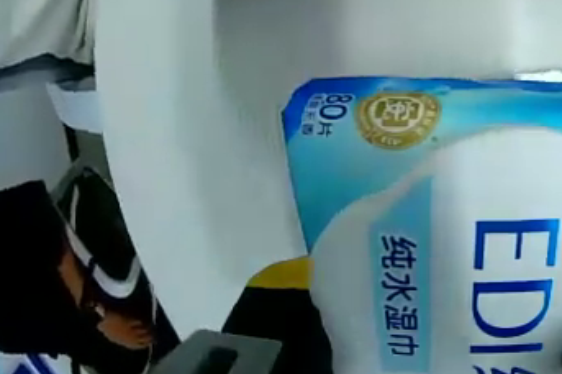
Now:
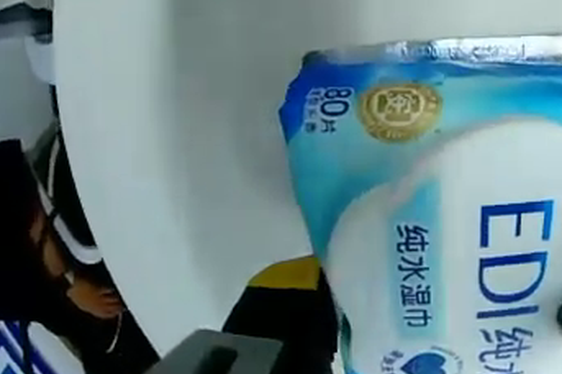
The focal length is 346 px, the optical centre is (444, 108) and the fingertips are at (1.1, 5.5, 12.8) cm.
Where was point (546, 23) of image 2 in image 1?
[529, 60]
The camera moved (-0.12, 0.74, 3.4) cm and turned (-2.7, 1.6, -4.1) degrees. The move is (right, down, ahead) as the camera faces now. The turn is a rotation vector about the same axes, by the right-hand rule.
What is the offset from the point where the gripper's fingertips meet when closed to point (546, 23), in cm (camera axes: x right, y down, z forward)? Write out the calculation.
Match in image 1: (529, 60)
Lens distortion: too large to triangulate
Estimated depth ≈ 13.4 cm
Right of the camera ≈ 4.2 cm
Down from the camera ≈ -3.4 cm
From the fingertips = (right, down, depth) − fingertips = (4.2, -3.4, 13.4) − (1.1, 5.5, 12.8) = (3.1, -8.9, 0.6) cm
Would the fingertips close on that exact spot? no
